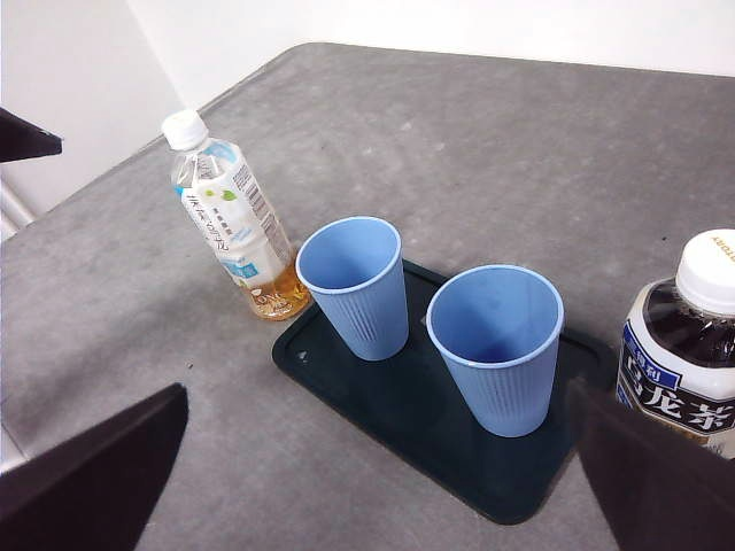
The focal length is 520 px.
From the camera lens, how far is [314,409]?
0.441m

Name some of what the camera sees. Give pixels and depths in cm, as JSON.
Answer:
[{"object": "dark bottle", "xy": [689, 346], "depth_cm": 20.5}]

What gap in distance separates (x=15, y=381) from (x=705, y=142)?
0.780 m

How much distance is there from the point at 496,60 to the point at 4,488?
2.750 ft

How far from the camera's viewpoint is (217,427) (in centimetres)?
45.4

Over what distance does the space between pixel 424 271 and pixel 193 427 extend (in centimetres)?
25.7

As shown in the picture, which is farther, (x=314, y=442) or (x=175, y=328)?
(x=175, y=328)

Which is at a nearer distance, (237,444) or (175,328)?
(237,444)

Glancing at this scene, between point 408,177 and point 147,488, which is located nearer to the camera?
point 147,488

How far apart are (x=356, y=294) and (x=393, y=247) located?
5.6cm

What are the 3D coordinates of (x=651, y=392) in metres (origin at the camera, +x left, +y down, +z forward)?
(-0.119, 0.051, 0.226)

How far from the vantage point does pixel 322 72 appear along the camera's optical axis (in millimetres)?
932

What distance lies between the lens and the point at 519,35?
2.458 feet

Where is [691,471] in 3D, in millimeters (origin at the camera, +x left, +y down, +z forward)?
(-49, 31, 80)

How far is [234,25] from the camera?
1159 mm

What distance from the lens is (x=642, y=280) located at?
44.6 centimetres

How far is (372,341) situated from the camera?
1.408ft

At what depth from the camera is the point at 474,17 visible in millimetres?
777
